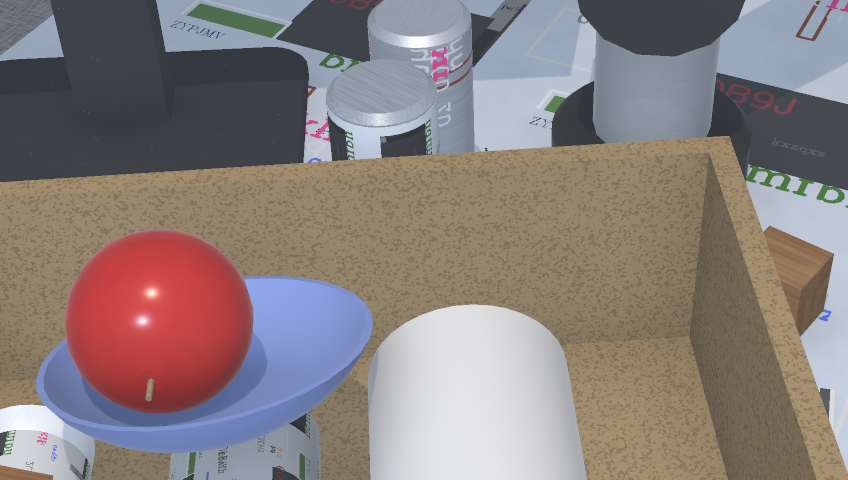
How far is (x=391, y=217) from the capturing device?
674mm

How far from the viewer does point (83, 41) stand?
848 mm

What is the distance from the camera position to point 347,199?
0.67 m

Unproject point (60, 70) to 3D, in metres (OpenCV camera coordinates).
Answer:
(-0.234, -0.109, 0.934)

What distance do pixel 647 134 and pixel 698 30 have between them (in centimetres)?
8.1

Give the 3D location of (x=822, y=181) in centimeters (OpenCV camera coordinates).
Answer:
(22.9, -3.4, 83.1)

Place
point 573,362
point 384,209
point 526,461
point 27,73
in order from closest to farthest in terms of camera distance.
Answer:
point 526,461 → point 384,209 → point 573,362 → point 27,73

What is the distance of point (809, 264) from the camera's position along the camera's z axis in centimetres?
71.9

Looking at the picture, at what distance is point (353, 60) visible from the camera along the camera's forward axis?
0.95 meters

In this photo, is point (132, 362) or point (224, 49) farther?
point (224, 49)

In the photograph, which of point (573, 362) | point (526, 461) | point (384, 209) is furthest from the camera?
point (573, 362)

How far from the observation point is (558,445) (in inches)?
22.23

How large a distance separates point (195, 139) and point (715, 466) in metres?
0.38

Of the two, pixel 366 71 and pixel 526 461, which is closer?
pixel 526 461

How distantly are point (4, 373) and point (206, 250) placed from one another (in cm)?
19.5

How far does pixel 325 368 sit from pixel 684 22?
0.852 feet

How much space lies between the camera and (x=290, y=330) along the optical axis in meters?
0.65

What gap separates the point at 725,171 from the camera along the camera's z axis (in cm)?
64.7

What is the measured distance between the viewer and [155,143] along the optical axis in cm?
87.0

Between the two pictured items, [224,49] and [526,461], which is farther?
[224,49]

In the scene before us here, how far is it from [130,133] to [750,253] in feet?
1.39

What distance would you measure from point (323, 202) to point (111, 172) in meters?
0.23

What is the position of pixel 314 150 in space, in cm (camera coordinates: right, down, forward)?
(-6.6, -5.4, 87.4)
